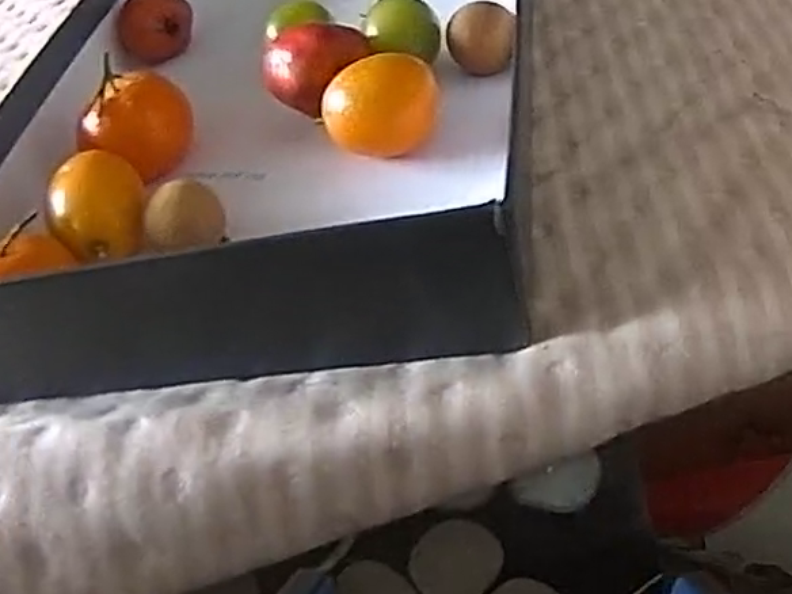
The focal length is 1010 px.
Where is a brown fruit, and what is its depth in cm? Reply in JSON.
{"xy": [152, 19], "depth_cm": 36.5}
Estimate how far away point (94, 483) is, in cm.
21.4
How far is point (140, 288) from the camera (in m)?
0.217
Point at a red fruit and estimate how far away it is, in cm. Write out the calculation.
Position in the image: (303, 56)
Endpoints: (279, 99), (336, 25)
Span in pixels = sqrt((336 - 279)**2 + (99 - 25)**2) = 93 px
Real span ~ 2.9 cm
Distance = focal length * real span / span in pixels = 1010 * 2.9 / 93 = 31.5 cm
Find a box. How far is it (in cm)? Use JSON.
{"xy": [349, 258], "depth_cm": 21.1}
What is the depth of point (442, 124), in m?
0.304
